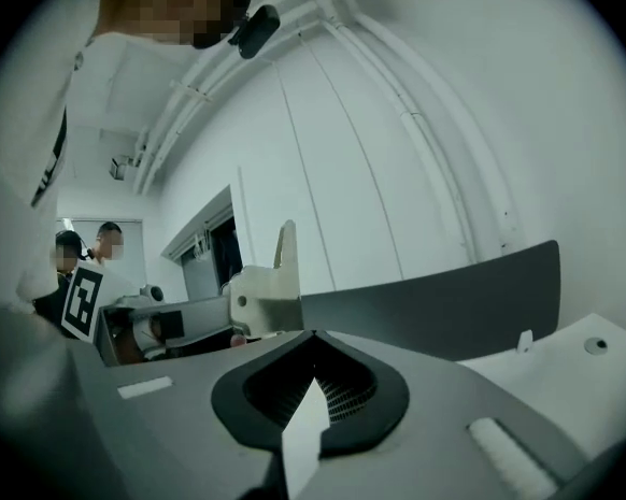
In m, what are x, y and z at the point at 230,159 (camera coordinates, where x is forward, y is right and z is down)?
(1.069, -0.634, -0.689)

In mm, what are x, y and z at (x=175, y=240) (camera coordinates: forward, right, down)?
(1730, -1762, -112)

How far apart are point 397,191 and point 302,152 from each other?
1.723ft

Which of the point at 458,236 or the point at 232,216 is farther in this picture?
the point at 232,216

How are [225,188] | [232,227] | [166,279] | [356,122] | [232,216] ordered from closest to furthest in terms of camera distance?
[356,122]
[225,188]
[232,216]
[232,227]
[166,279]

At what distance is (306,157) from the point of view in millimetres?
772

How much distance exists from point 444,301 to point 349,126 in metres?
0.805

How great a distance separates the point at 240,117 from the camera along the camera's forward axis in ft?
3.369

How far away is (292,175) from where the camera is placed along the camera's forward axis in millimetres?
814

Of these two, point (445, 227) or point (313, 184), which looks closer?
point (445, 227)

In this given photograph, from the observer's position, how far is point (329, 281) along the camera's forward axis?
741 mm

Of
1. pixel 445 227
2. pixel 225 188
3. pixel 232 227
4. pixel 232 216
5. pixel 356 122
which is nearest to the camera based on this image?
pixel 445 227

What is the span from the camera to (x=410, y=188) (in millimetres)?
555

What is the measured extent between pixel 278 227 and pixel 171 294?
8.550ft

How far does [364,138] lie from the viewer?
626mm

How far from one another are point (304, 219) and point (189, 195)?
148.2 cm

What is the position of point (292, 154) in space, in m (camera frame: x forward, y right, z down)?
(0.808, -0.117, -0.526)

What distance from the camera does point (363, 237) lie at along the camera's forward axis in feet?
2.166

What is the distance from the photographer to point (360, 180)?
0.649 m

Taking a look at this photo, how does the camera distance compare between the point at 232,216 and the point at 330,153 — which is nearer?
the point at 330,153

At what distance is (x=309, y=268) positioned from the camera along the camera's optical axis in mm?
788

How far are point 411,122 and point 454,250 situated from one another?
1.590ft

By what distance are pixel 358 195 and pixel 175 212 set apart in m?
2.172
